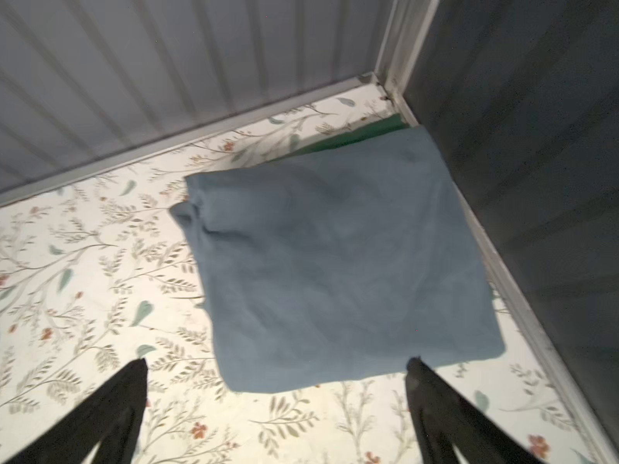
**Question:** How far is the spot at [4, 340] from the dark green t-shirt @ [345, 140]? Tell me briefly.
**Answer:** Best guess: 467mm.

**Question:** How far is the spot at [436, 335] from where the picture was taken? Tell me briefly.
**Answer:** 239mm or so.

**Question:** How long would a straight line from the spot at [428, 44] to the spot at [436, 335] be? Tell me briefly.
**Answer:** Roughly 343mm in a straight line.

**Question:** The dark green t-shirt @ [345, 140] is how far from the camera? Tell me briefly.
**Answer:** The camera is 319mm from the dark green t-shirt @ [345, 140].

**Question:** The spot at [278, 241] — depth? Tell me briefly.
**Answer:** It's roughly 256mm from the lens.

